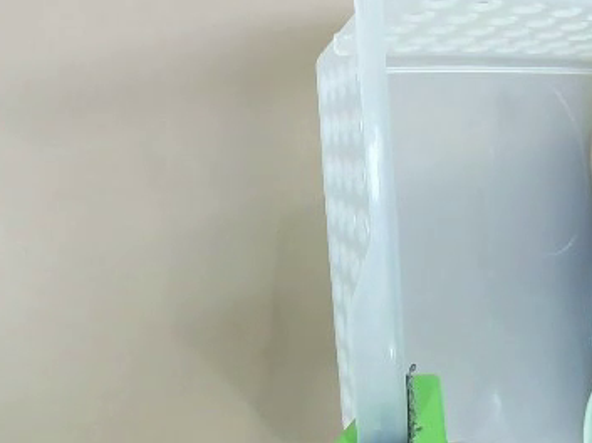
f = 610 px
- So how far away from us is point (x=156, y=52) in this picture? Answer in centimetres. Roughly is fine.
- 22 centimetres from the camera.
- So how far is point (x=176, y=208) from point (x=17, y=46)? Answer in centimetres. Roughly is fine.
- ~9 centimetres
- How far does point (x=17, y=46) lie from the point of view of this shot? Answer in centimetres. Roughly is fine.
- Estimated at 22 centimetres.
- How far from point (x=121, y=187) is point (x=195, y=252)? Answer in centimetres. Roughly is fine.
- ~4 centimetres
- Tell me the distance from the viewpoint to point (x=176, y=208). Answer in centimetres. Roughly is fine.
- 23 centimetres.
